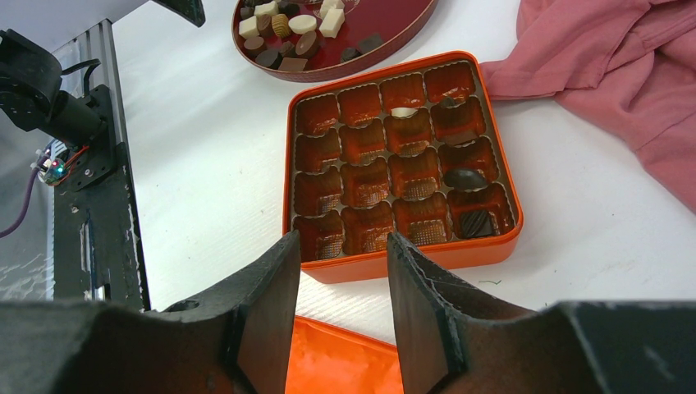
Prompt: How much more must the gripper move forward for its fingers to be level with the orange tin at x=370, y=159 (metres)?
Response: 0.165 m or so.

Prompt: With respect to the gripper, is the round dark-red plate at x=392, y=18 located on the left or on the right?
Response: From what I can see, right.

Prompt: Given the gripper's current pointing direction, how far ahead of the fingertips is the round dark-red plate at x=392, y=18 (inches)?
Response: 14.5 in ahead.

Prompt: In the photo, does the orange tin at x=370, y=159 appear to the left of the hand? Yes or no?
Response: No.

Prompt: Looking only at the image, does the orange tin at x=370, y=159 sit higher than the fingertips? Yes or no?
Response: Yes.

